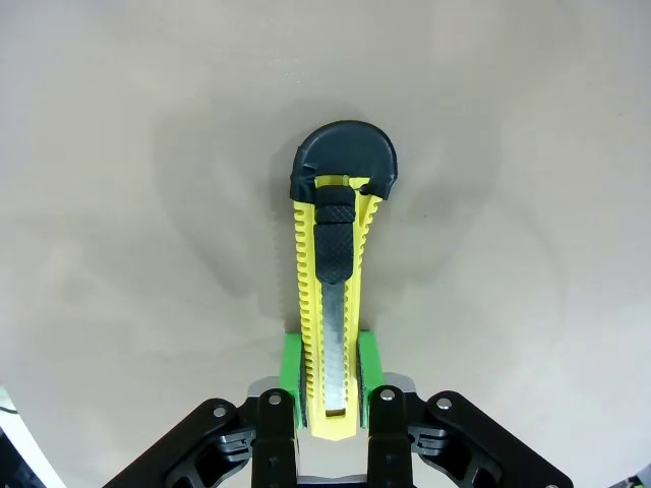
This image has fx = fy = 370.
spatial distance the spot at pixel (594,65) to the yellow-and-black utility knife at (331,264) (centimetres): 15.0
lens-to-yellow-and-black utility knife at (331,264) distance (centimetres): 13.2
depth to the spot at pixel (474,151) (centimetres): 13.4
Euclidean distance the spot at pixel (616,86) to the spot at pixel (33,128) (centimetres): 27.2
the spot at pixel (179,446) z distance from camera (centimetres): 8.2
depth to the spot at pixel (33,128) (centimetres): 12.3
